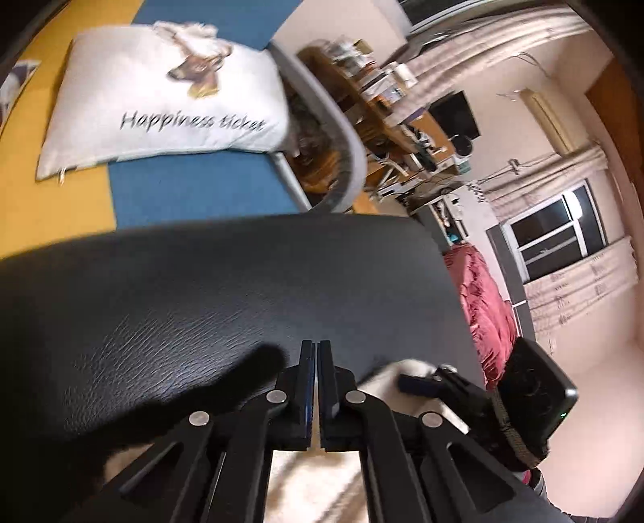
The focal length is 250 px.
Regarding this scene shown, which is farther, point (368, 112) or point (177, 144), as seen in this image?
point (368, 112)

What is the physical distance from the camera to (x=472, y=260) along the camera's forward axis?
1.568 meters

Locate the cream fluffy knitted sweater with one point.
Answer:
(314, 487)

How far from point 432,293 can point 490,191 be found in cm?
259.4

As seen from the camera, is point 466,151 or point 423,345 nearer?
point 423,345

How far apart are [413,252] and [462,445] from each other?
376 millimetres

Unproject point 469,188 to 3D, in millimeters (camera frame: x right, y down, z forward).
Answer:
(1622, -974, 2129)

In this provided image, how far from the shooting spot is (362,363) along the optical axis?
192mm

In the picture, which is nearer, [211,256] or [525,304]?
[211,256]

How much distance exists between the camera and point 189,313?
0.367ft

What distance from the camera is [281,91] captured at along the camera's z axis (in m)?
0.435

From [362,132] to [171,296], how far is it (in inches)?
36.01

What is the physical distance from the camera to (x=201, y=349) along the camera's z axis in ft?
0.360

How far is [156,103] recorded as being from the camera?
0.238 m

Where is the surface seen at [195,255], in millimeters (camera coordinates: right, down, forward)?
(-67, -14, 126)

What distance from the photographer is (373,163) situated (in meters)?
0.980

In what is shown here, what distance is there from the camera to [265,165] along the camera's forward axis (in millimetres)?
509

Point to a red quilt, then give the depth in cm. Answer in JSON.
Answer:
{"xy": [483, 306], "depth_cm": 95.0}

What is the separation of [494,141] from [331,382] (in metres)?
2.999

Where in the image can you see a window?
(560, 229)
